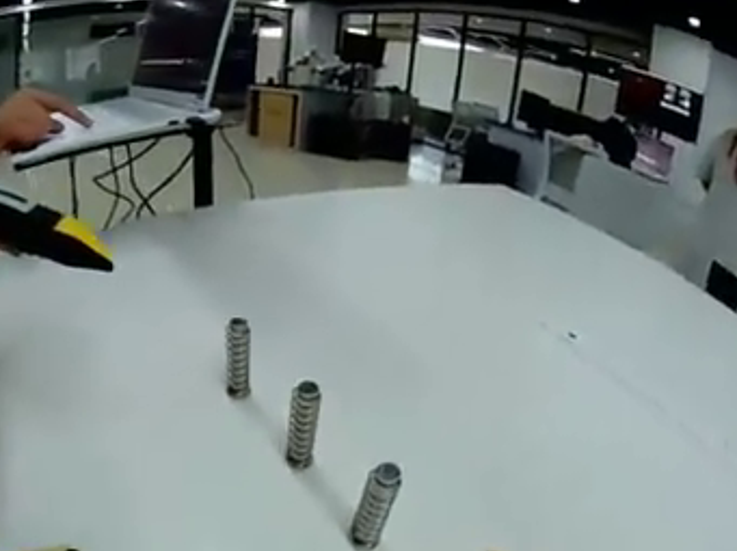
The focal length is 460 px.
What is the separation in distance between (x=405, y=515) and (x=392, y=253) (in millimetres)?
385

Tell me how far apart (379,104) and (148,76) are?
14.699ft

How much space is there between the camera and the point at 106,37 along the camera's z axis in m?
4.436

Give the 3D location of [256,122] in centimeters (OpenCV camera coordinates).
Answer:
(-116.5, -175.0, 483.3)

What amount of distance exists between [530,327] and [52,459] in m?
0.450

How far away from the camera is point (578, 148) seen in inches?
95.27

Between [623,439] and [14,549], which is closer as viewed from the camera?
[14,549]

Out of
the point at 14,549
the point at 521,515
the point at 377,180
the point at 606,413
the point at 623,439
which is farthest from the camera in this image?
the point at 377,180

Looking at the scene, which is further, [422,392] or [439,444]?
[422,392]

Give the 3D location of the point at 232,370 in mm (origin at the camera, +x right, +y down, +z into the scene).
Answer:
(-89, 62, 287)

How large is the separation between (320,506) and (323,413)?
77mm

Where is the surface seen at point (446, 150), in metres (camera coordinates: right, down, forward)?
(0.935, -1.458, 5.152)

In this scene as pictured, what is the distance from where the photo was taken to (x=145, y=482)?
0.708ft

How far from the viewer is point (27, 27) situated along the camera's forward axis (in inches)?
156.07

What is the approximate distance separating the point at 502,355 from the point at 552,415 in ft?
0.270

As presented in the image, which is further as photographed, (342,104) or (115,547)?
(342,104)

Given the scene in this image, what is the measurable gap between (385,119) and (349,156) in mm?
599

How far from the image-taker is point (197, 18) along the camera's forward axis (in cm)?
53.5

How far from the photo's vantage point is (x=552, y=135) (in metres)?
2.531

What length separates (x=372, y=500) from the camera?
19.7 cm

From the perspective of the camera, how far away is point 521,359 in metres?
0.407

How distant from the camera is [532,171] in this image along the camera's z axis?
14.298 ft

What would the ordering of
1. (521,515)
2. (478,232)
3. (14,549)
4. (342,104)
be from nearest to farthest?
(14,549) → (521,515) → (478,232) → (342,104)
